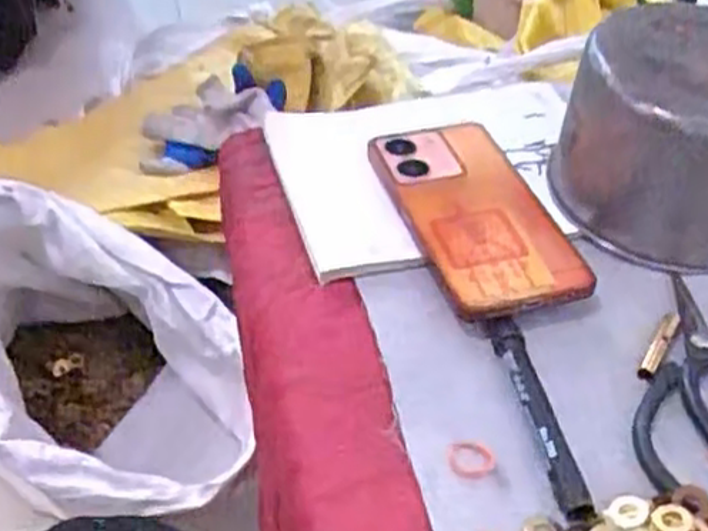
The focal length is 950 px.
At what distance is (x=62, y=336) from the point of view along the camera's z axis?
97.9cm

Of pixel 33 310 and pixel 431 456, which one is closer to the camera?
pixel 431 456

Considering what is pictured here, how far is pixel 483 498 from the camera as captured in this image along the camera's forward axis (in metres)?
0.41

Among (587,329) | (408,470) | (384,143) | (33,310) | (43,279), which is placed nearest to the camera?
(408,470)

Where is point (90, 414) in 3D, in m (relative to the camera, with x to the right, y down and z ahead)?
(-0.255, 0.145, 0.935)

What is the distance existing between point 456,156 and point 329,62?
537 mm

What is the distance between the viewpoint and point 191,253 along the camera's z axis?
885 mm

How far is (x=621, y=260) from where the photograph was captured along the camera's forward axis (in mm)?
517

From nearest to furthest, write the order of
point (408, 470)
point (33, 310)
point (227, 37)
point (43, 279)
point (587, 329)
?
point (408, 470), point (587, 329), point (43, 279), point (33, 310), point (227, 37)

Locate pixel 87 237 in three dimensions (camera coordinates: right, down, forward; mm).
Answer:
(-203, -21, 737)

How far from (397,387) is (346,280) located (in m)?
0.07

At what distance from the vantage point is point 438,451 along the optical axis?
0.43 meters

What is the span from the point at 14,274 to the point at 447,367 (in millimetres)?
474

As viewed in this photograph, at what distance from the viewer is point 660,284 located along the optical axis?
19.72 inches

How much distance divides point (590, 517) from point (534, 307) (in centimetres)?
11.3

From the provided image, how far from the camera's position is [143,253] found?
0.73 metres

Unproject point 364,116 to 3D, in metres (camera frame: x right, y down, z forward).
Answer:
(0.007, -0.092, 0.591)

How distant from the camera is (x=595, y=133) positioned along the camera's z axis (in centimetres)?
50.8

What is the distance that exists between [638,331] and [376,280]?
13.6 centimetres

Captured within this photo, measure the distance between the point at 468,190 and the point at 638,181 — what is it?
3.54 inches

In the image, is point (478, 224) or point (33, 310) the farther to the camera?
point (33, 310)

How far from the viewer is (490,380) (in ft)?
1.46

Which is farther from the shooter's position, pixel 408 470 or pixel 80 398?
pixel 80 398
